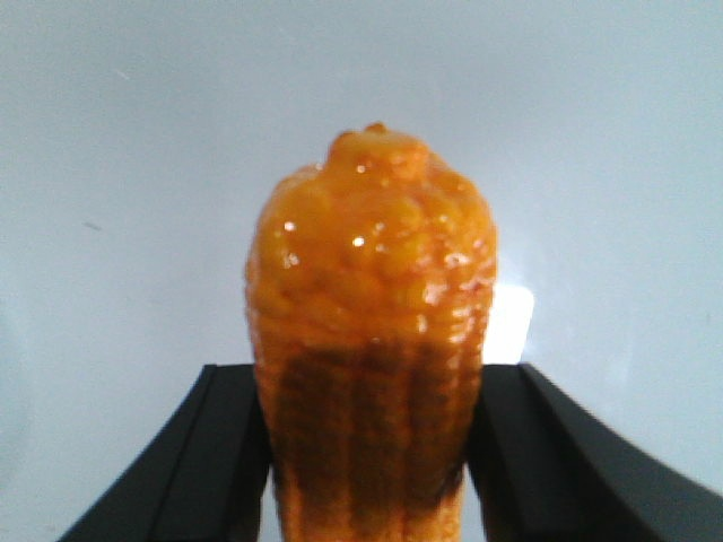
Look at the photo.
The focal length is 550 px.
measured depth of the spot at pixel <310, 484> = 3.9 inches
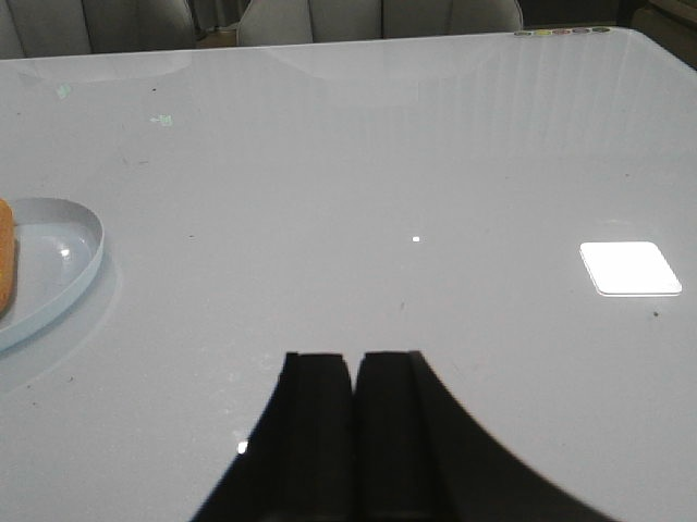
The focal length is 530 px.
measured depth of the spot at pixel <379, 381> = 4.0 inches
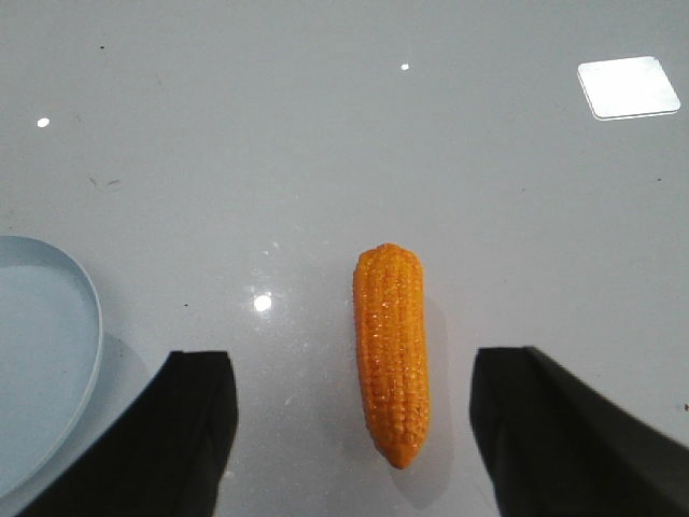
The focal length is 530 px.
measured depth of the spot at pixel <86, 117> = 21.2 inches
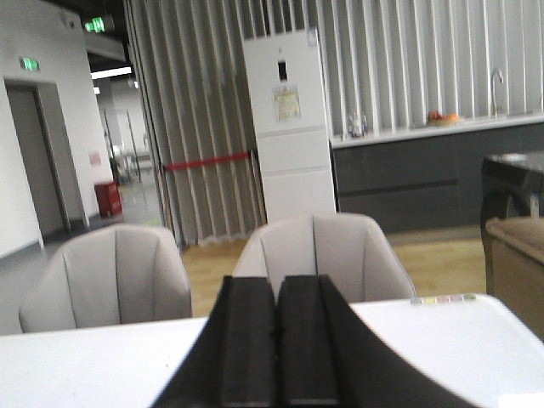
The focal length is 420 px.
measured depth of the spot at pixel <97, 317> = 51.0 inches
